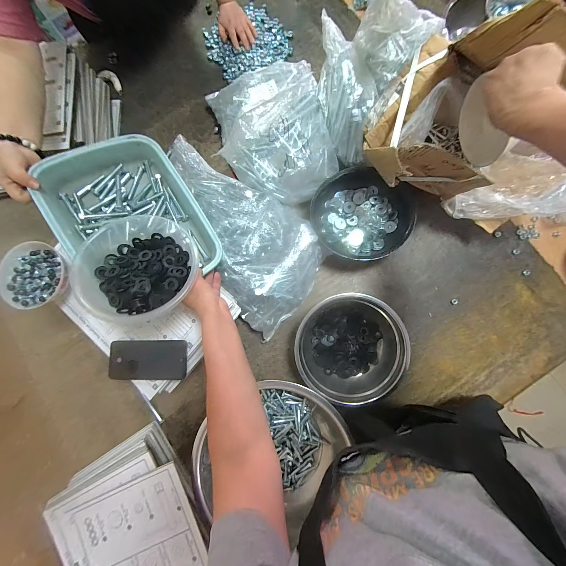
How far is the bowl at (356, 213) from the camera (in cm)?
59.7
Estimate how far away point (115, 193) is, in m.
0.421
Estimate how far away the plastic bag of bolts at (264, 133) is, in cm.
56.5
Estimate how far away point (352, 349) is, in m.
0.527
